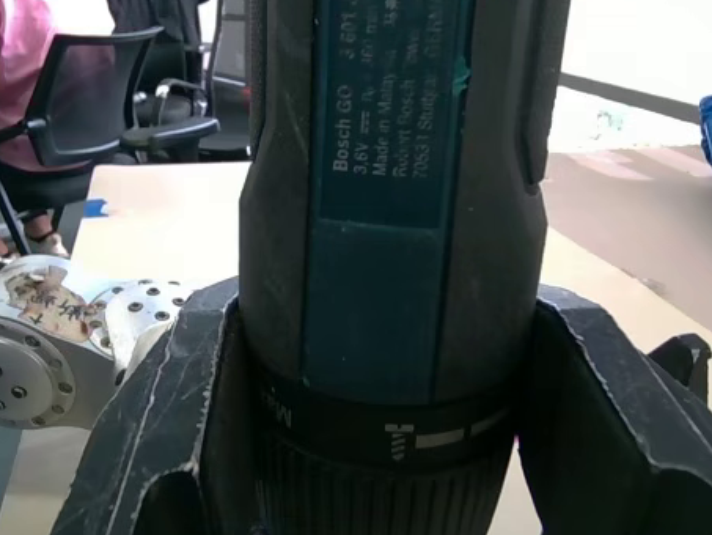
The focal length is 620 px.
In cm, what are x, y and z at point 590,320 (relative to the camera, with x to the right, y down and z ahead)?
(2.7, 0.6, 7.4)

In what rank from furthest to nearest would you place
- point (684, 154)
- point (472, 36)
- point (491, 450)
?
point (684, 154), point (491, 450), point (472, 36)

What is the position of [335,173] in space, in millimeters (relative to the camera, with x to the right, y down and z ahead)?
(-2, -10, 63)

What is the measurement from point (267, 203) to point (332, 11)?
2.1cm

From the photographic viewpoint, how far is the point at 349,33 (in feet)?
0.193

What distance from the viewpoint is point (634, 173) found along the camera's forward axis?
27.56 inches

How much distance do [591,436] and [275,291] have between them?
0.120ft

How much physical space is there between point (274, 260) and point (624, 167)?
2.435 feet

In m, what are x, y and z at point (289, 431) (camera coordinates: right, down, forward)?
(-0.008, 0.020, 0.076)

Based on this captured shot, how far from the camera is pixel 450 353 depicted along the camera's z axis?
69 millimetres

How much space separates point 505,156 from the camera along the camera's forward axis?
0.063 m

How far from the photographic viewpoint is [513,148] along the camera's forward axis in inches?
2.47

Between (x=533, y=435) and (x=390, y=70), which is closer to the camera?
(x=390, y=70)

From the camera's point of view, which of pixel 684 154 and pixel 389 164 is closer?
pixel 389 164

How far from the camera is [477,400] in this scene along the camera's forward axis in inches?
2.88

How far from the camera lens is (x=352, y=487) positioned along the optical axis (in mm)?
76

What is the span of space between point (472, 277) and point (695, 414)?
0.99 inches

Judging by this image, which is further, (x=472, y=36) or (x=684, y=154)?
(x=684, y=154)

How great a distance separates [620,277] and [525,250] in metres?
0.426

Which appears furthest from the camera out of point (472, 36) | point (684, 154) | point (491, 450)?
point (684, 154)

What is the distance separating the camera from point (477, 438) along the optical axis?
0.076 meters

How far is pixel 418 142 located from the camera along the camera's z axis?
0.061 m
